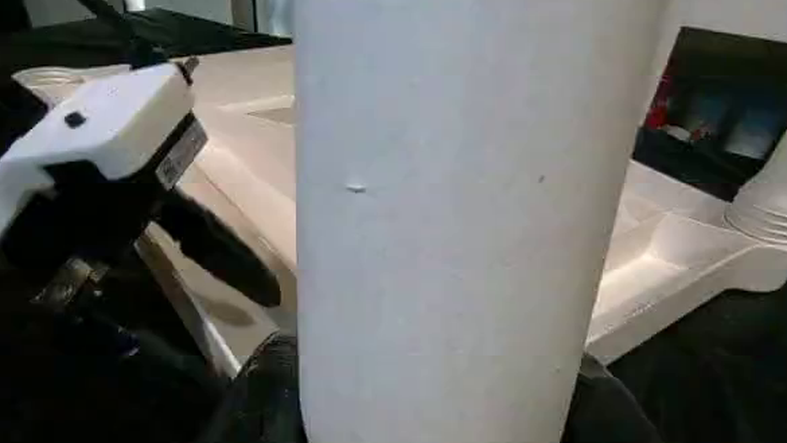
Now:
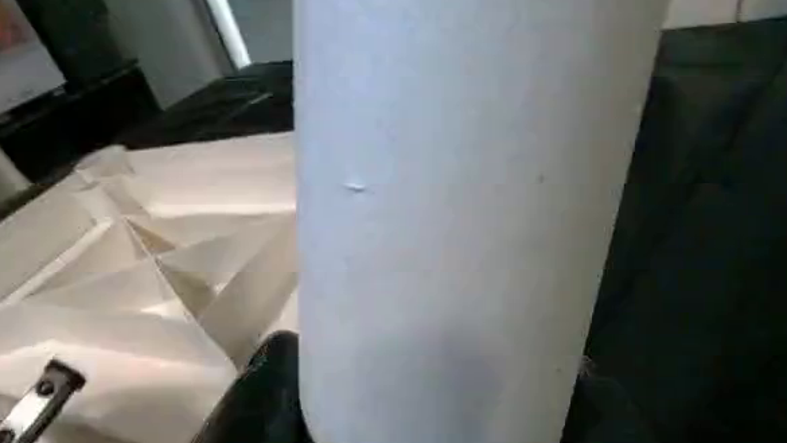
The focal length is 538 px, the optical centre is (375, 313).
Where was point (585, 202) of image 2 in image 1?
on the gripper
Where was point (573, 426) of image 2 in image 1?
on the gripper
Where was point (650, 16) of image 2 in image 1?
on the gripper
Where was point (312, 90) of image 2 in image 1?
on the gripper
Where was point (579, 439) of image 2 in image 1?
on the gripper
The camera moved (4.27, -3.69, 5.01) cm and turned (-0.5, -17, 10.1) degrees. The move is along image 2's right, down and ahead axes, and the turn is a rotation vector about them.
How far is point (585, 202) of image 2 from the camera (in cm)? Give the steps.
Same point in image 1: it moves with the camera, so can't triangulate
Depth ≈ 5.8 cm
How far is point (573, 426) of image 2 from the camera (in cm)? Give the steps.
Same point in image 1: it moves with the camera, so can't triangulate
Depth ≈ 7.6 cm
